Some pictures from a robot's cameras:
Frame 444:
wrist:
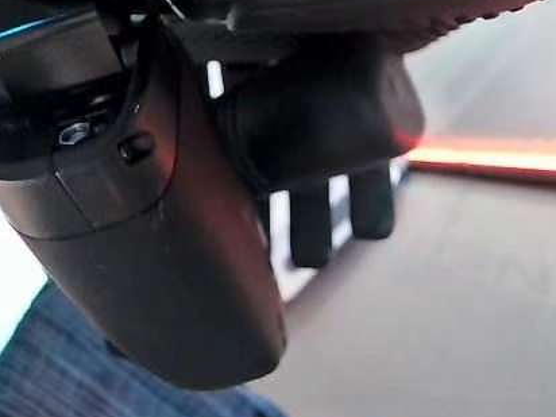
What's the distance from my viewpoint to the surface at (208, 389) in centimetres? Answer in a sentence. I'd say 8.9 centimetres.
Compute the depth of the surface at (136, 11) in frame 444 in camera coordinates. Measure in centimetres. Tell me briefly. Roughly 5.9 centimetres.
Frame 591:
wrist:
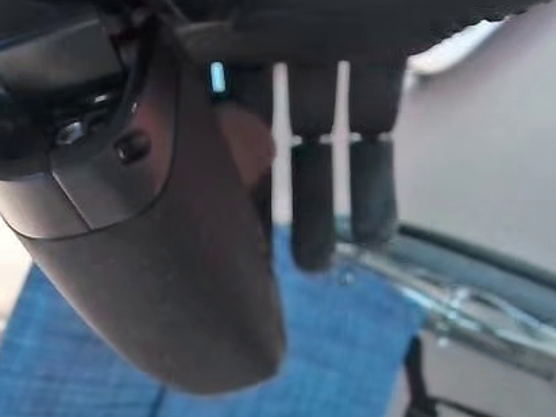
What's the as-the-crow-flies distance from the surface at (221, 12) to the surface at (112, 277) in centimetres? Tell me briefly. Close to 4.9 centimetres.
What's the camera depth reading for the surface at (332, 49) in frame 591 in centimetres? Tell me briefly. Somewhere near 7.0 centimetres.
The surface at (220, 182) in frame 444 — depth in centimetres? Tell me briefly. Close to 7.2 centimetres.
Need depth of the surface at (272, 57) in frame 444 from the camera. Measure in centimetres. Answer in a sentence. I'd estimate 8.2 centimetres.
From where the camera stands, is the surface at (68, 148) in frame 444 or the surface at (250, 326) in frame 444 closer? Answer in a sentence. The surface at (68, 148) in frame 444 sits closer.
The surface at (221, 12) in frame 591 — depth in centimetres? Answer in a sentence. The camera is 6.1 centimetres from the surface at (221, 12) in frame 591.
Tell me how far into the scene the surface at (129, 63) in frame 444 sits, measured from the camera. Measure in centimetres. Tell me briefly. Roughly 5.9 centimetres.
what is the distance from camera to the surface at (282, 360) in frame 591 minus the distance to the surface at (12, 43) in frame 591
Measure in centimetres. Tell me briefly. Roughly 4.4 centimetres farther from the camera.
